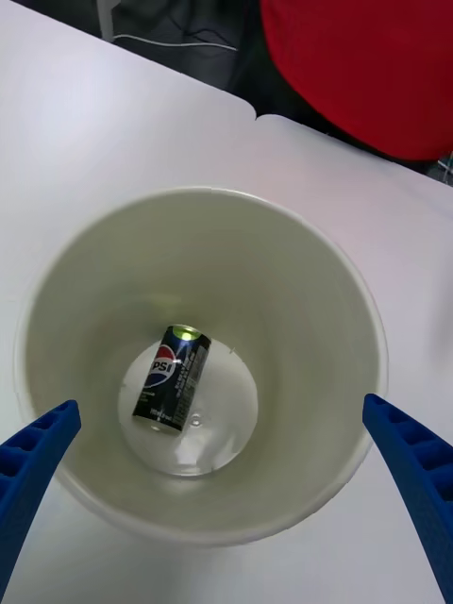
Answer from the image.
| camera distance difference the spot at pixel column 305, row 289 vs the spot at pixel column 307, row 492 | 8.2 centimetres. |
| lens-to-spot at pixel column 201, row 158 distance | 56.7 centimetres. |
| which farther the spot at pixel column 20, row 361 or the spot at pixel column 109, row 526 | The spot at pixel column 109, row 526. |
